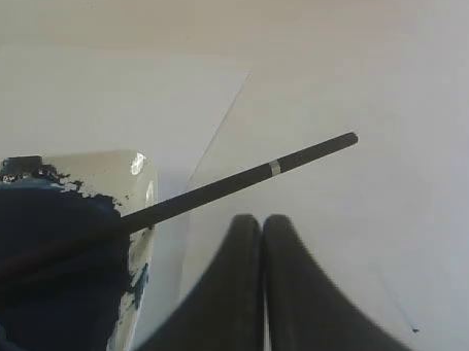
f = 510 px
1. How far laterally do the gripper fingers have to travel to be aligned with the paper at <99, 100> in centimeters? Answer in JSON. Count left as positive.
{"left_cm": 13.9}
2. Left/right offset of the tray at <134, 177> with respect to the end effector in centimeters? Answer in JSON. Positive means left.
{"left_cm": 8.2}
3. If we only count the gripper's forward direction, how far is the paper at <99, 100> from the fingertips in centimeters? Answer in JSON.
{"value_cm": 35.0}
